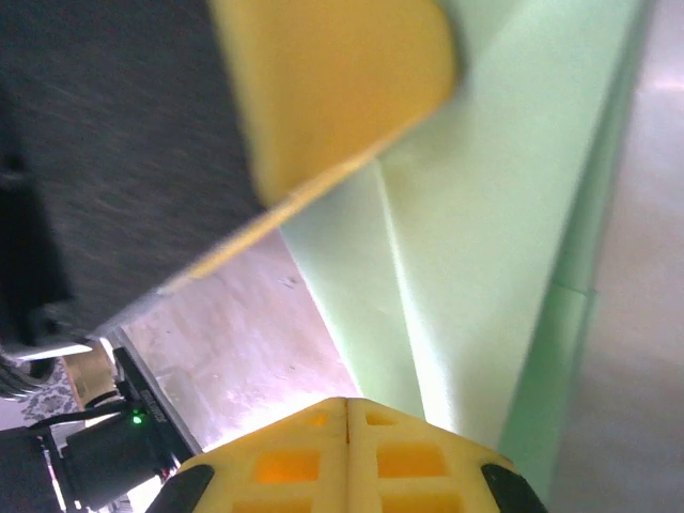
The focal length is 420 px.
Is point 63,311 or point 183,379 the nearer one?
point 63,311

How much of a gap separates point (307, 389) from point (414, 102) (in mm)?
109

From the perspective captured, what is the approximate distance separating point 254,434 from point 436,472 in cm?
3.1

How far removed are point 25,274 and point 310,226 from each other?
6.6 centimetres

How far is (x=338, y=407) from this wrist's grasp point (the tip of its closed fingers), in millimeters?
11

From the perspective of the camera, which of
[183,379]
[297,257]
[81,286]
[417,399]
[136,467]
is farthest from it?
[136,467]

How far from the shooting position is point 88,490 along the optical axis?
309mm

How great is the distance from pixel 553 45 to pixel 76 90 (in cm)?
6.5

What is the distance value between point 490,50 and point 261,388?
0.15 m

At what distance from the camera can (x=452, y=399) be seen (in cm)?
9.4

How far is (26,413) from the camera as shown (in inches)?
23.35

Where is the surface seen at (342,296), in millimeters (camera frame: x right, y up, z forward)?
(0, -10, 115)

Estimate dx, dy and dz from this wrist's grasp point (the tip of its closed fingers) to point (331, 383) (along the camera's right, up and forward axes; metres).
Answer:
(-0.004, -0.003, 0.038)

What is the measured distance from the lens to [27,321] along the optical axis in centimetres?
6.8

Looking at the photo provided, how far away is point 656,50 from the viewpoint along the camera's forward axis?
0.168 ft

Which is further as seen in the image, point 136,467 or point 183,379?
point 136,467

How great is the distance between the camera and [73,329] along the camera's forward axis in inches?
2.63

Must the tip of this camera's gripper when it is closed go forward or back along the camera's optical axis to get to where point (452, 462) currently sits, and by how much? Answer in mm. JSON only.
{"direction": "back", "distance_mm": 29}

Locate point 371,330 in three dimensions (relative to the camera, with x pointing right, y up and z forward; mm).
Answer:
(8, -18, 109)

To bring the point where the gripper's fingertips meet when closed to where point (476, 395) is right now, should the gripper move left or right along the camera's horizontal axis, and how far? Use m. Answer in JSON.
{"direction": "right", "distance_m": 0.028}

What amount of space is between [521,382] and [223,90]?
7.1cm

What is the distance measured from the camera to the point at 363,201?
0.10 m

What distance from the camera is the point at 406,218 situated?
0.09 meters

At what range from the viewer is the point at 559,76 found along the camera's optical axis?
0.197ft

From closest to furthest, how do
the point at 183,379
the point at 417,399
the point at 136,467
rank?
the point at 417,399, the point at 183,379, the point at 136,467

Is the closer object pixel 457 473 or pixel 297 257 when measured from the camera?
pixel 457 473

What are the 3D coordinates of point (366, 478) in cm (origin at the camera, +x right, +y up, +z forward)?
(0.3, -3.1, 6.0)
